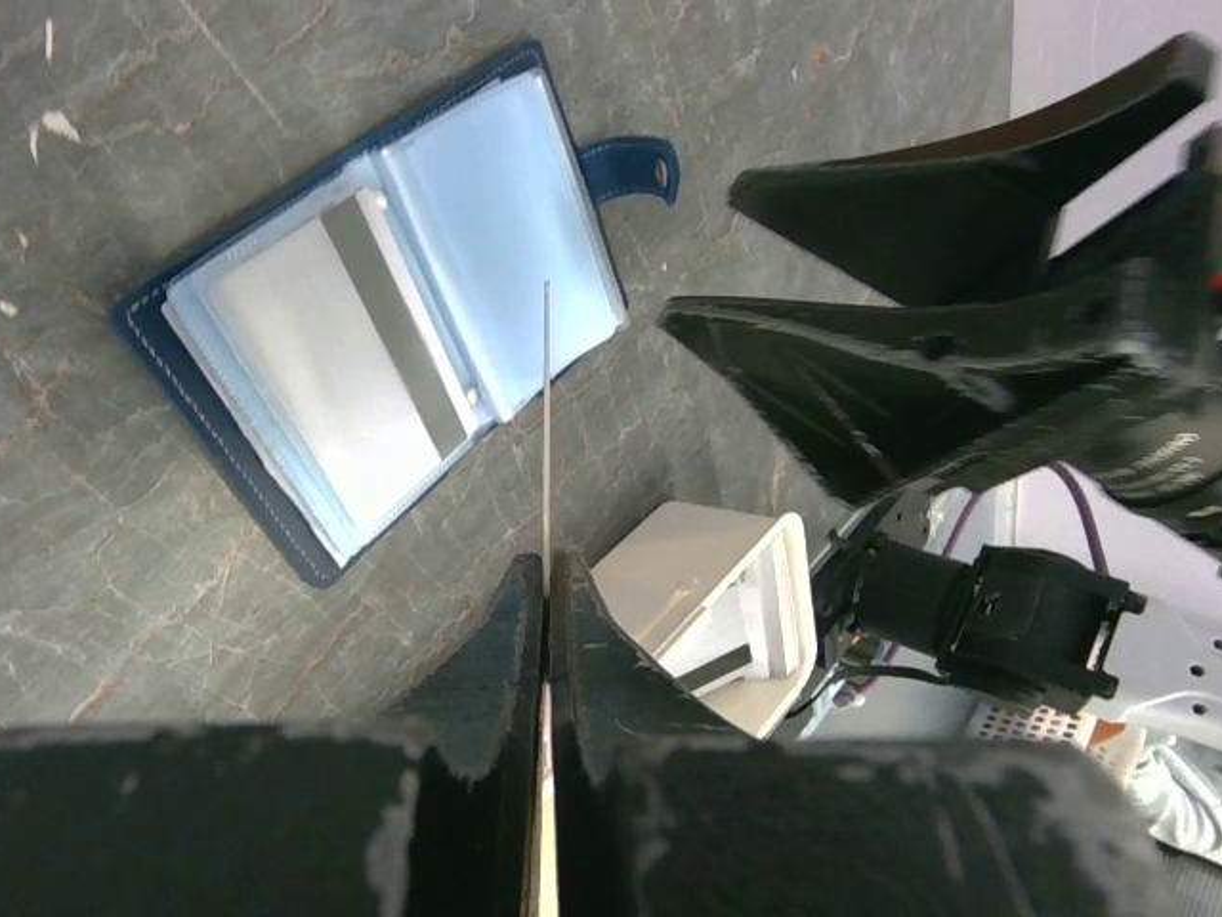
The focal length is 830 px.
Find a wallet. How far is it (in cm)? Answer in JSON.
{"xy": [338, 342], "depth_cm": 23.1}
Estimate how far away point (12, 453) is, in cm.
18.9
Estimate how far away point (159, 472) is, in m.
0.21
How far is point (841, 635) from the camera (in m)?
0.53
